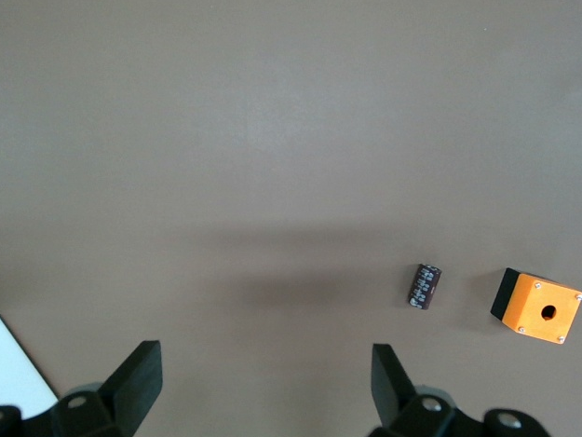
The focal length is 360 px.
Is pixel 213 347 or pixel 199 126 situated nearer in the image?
pixel 199 126

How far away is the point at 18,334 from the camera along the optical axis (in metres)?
0.55

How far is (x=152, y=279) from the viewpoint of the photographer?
0.54 m

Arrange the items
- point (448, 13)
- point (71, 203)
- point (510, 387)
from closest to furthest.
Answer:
point (448, 13), point (71, 203), point (510, 387)

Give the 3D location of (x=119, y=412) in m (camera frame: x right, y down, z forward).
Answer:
(-0.056, 0.063, 0.116)

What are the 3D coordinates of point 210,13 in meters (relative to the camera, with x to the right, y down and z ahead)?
(-0.108, -0.276, 0.484)

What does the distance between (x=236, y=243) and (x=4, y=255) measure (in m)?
0.35

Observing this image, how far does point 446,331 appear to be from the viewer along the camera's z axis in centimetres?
55.0

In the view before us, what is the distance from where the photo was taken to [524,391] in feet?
1.85

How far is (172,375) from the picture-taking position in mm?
561

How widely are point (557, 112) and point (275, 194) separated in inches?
16.36

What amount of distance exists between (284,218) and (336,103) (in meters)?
0.18

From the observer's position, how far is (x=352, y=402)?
0.57 m

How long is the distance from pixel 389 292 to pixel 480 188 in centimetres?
20.0

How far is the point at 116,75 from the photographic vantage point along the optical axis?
496mm

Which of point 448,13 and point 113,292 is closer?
point 448,13

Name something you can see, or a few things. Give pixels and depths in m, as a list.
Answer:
- cylinder (425, 286): 0.514 m
- holed orange box (541, 306): 0.479 m

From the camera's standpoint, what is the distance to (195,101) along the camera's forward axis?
50.1cm
